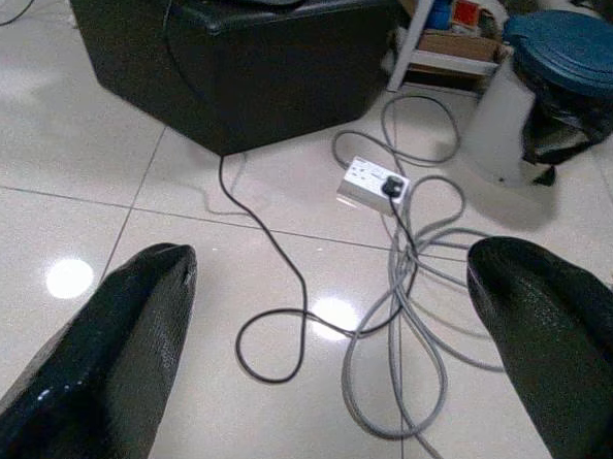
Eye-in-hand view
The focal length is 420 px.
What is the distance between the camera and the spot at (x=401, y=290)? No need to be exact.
0.82 meters
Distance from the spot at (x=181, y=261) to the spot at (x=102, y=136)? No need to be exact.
0.97 meters
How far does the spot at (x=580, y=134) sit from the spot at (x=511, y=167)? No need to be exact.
0.16 meters
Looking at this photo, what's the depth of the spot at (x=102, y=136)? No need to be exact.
0.93 meters
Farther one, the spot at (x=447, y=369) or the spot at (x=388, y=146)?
the spot at (x=388, y=146)
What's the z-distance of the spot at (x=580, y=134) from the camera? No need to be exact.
0.82 meters
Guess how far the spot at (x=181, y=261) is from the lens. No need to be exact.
0.09 meters
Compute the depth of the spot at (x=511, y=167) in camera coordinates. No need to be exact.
0.96 meters
